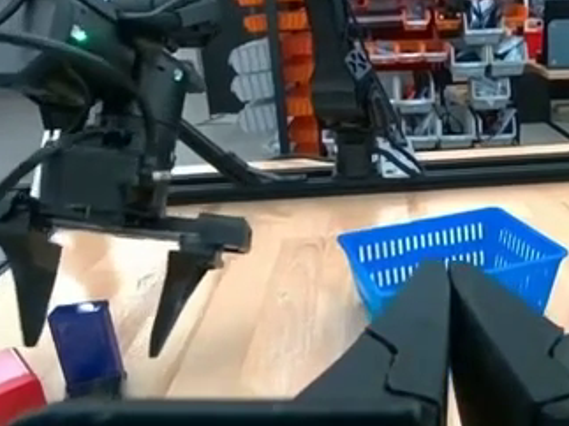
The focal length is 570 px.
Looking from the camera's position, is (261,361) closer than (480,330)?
No

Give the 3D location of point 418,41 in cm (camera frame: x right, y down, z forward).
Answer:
(49.6, -63.6, 204.5)

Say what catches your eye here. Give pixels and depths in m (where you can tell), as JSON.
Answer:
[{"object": "blue block", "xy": [87, 345], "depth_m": 0.405}, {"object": "blue basket", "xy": [451, 254]}]

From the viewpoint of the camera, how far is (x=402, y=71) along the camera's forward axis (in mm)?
2096

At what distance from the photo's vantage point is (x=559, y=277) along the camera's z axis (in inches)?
18.52

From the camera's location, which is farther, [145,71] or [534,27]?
[534,27]

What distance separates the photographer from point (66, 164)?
0.354 meters

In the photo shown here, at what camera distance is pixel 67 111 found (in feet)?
1.260

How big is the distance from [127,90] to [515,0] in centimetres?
194.9

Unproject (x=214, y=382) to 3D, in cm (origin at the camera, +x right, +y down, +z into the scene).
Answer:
(-4.5, 11.5, 40.9)

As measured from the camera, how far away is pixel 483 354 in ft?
0.237

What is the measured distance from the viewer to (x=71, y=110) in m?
0.383

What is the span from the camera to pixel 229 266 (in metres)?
0.576

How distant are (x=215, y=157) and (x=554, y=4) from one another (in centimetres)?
165.6

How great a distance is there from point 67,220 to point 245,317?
16.3cm

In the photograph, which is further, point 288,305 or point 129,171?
point 288,305

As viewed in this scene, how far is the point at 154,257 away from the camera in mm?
617

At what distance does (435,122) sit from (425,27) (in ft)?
1.206
